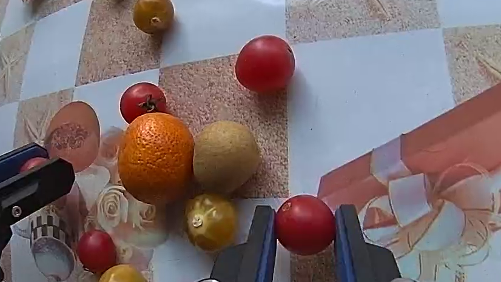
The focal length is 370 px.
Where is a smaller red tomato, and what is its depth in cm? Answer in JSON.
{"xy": [305, 223], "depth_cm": 11.3}
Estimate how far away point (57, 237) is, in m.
0.172
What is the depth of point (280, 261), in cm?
13.8
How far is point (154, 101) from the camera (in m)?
0.153
